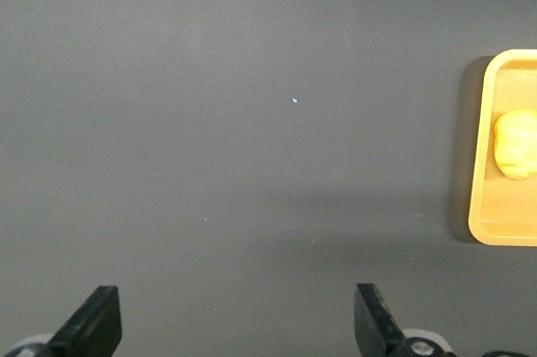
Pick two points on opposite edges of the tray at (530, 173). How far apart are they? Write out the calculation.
Physical span ≈ 25.8 cm
Endpoints: (530, 50), (530, 245)
Span in pixels = 245 − 50 = 195 px
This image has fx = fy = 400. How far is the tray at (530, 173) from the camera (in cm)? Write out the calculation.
Depth = focal length × physical span / span in pixels = 400 × 25.8 / 195 = 52.9 cm
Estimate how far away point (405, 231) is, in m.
0.575
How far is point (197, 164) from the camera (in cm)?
57.1
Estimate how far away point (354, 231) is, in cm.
57.8
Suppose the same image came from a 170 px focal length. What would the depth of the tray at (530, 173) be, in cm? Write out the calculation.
Depth = focal length × physical span / span in pixels = 170 × 25.8 / 195 = 22.5 cm
